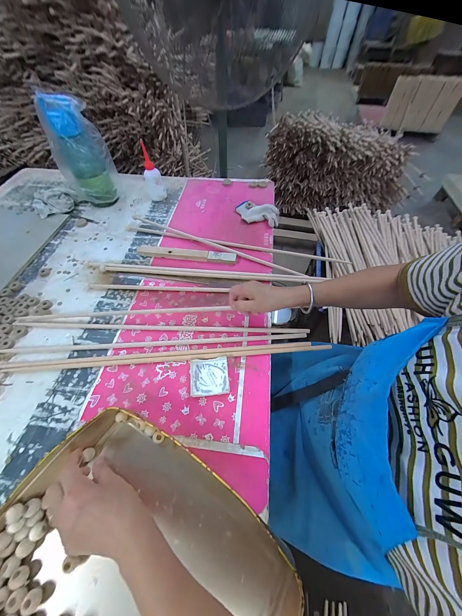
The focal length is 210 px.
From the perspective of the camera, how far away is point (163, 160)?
121.6 centimetres

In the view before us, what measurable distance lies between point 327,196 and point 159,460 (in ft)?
5.611

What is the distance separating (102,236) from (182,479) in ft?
2.283

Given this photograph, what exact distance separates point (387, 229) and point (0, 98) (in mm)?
1993

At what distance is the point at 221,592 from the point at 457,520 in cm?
30.0

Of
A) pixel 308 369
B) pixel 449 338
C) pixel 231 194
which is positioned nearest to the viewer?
pixel 449 338

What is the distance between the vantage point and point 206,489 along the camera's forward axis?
1.089 feet

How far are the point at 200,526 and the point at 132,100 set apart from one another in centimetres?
156.7

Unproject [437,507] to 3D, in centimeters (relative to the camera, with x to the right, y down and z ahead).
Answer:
(16.6, 16.1, 16.9)

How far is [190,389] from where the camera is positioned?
418 millimetres

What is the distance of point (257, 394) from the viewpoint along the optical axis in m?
0.411

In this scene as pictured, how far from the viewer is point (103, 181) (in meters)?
0.700

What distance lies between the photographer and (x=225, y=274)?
1.871ft

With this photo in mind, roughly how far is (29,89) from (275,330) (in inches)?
64.55

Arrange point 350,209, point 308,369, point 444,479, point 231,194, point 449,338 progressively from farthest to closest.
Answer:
point 350,209 → point 231,194 → point 308,369 → point 449,338 → point 444,479

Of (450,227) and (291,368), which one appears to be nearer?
(291,368)

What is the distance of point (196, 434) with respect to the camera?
1.234ft

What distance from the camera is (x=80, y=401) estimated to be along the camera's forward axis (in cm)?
41.2

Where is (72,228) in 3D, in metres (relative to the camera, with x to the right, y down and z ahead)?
(-0.529, -0.268, 0.702)

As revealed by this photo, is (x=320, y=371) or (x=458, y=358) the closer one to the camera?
(x=458, y=358)

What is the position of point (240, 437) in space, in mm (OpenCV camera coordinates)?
(16, 230, 373)

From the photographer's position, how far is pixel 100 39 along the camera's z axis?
3.116ft
